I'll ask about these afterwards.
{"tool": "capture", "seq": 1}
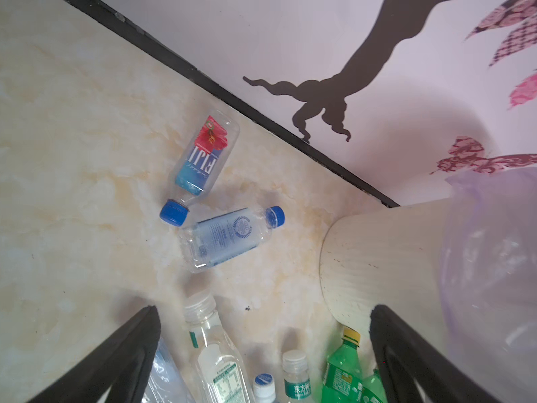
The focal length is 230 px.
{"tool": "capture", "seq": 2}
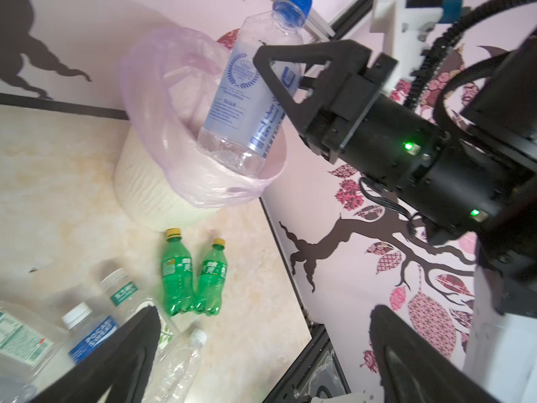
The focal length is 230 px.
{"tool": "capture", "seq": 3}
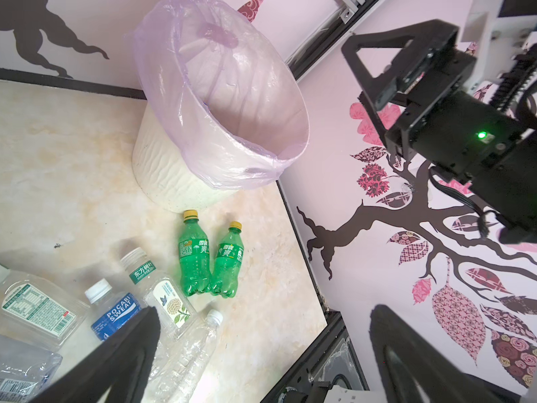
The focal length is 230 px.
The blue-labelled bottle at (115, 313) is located 345mm from the end effector's fingertips.
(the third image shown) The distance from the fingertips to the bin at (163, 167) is 343mm.
